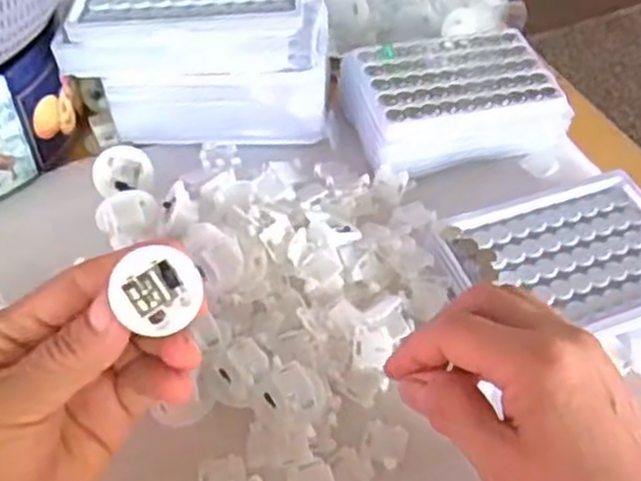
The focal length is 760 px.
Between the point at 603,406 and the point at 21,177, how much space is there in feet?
1.184

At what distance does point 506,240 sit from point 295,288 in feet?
0.391

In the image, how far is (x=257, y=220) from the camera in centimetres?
42.2

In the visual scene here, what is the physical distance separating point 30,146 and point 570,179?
33.2 centimetres

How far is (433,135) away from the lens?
458 mm

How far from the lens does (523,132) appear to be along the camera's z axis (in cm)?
47.2

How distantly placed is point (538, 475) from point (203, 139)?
0.316m

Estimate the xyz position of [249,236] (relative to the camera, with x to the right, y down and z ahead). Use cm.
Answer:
(-3.8, -0.2, 41.7)

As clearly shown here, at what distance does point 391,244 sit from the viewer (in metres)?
0.427

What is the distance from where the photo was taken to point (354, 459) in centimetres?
34.5

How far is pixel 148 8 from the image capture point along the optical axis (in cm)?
44.9

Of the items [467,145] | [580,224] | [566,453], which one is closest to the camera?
[566,453]

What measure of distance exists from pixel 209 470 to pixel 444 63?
0.964 feet

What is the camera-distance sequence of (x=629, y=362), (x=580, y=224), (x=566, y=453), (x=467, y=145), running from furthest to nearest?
(x=467, y=145)
(x=580, y=224)
(x=629, y=362)
(x=566, y=453)

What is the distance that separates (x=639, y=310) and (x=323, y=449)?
6.99 inches

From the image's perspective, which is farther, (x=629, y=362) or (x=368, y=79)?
(x=368, y=79)

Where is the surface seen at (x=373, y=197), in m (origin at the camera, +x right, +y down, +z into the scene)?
(0.032, -0.026, 0.456)

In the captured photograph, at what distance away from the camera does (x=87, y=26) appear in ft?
1.442

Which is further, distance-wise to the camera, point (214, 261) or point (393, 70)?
point (393, 70)

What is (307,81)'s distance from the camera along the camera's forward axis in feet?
1.537

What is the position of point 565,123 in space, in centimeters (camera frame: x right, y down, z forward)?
(15.8, -7.6, 47.6)

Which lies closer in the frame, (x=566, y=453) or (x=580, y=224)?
(x=566, y=453)

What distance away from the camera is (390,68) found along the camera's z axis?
0.487 meters
